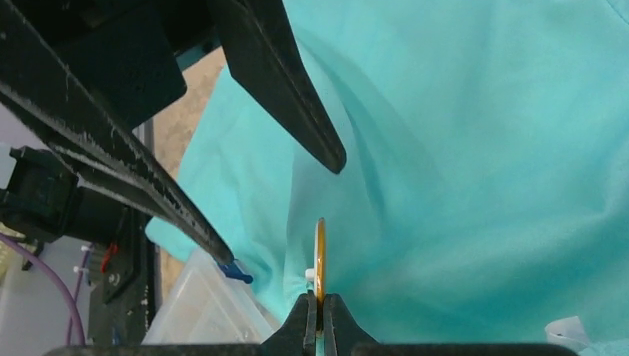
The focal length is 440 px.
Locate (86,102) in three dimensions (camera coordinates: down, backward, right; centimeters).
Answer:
(-2.2, -13.1, -6.8)

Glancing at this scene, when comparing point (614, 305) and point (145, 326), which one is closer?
point (614, 305)

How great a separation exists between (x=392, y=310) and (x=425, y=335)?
0.022m

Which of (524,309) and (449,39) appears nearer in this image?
(524,309)

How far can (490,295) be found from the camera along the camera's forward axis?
19.6cm

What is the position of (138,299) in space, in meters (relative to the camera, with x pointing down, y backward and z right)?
(0.131, -0.467, -0.189)

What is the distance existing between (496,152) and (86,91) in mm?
192

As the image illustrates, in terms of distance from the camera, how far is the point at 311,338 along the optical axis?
95 millimetres

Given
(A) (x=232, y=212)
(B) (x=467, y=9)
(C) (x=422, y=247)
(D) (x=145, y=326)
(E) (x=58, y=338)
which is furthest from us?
(E) (x=58, y=338)

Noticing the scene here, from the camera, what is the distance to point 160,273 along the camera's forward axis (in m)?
0.472

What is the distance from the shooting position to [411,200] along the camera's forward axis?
25.8 cm

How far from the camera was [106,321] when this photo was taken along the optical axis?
50.2cm

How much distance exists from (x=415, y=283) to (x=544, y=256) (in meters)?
0.066

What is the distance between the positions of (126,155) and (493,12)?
0.751ft

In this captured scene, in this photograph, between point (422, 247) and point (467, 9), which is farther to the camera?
point (467, 9)

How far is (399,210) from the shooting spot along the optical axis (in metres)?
0.262

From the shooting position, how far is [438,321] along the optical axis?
209 millimetres

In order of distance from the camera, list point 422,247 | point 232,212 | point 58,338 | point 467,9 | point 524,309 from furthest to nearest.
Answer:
point 58,338
point 232,212
point 467,9
point 422,247
point 524,309

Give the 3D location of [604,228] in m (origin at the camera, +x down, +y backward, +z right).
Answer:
(0.020, -0.165, 0.114)

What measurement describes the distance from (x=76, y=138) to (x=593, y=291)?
0.658 ft

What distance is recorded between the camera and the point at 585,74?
0.687 ft

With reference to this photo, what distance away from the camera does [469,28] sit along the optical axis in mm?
273

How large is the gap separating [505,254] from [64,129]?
7.01 inches
